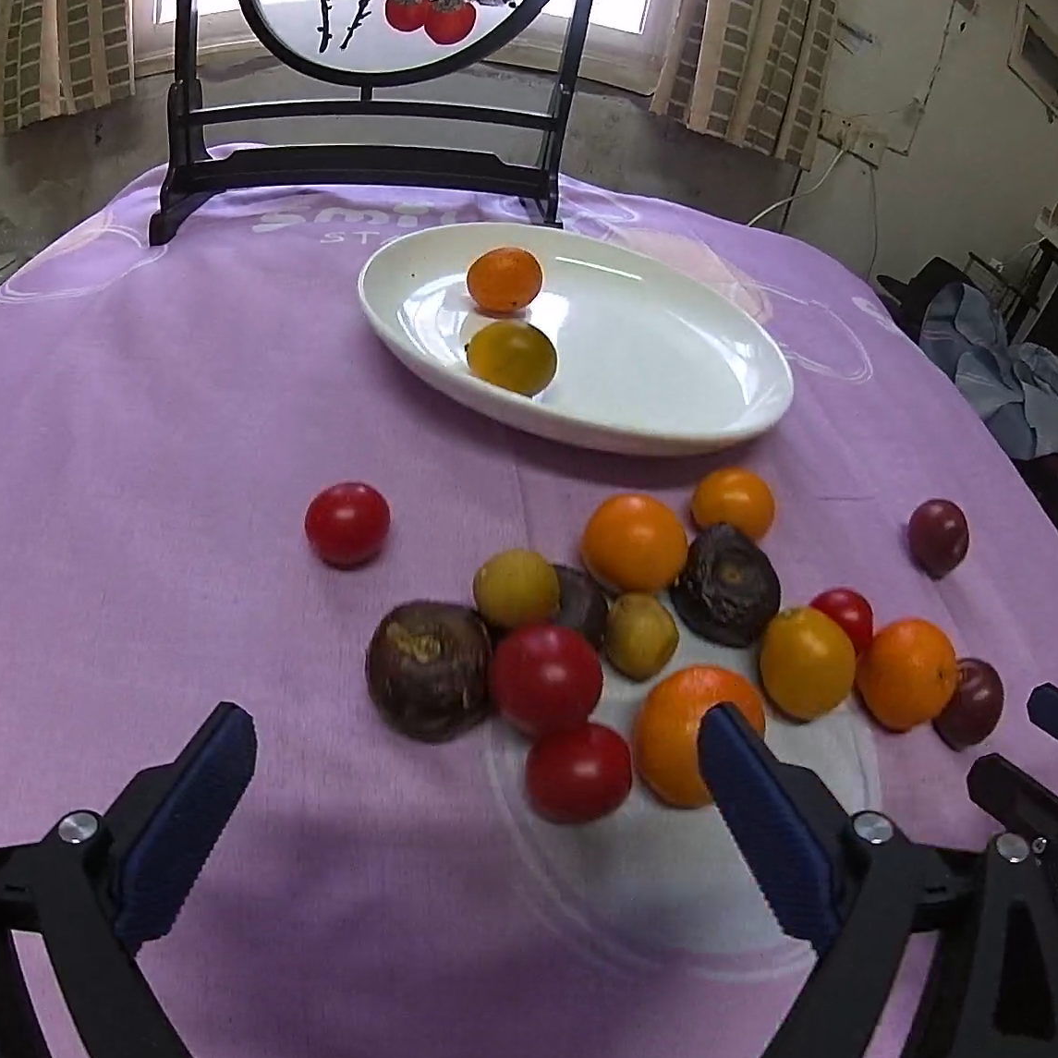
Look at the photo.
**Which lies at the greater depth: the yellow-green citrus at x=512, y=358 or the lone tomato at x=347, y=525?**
The yellow-green citrus.

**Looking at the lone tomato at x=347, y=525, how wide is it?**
3.1 cm.

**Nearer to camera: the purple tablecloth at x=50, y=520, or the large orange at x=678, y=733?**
The large orange.

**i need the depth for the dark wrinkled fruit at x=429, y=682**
15.7 cm.

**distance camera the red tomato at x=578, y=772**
14.4 cm.

